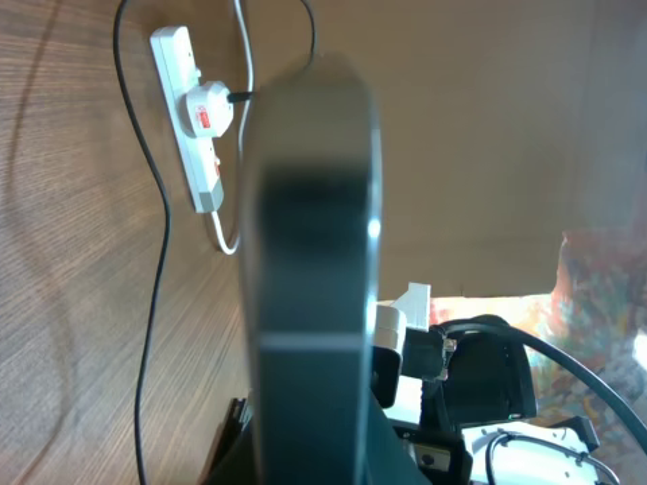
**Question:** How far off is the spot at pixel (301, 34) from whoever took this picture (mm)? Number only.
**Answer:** 772

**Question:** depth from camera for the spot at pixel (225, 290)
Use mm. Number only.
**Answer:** 642

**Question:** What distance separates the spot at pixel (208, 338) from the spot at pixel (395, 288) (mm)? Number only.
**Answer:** 531

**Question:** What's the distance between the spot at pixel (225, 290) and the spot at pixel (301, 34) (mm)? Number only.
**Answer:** 469

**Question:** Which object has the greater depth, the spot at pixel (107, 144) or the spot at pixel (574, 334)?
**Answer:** spot at pixel (574, 334)

